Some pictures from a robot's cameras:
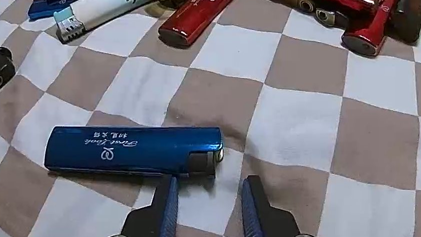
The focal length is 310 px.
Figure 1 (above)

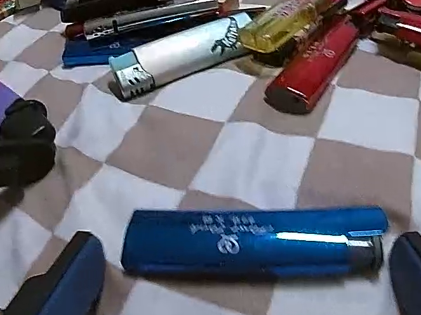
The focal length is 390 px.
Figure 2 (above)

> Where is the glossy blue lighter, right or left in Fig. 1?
left
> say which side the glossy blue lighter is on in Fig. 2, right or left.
right
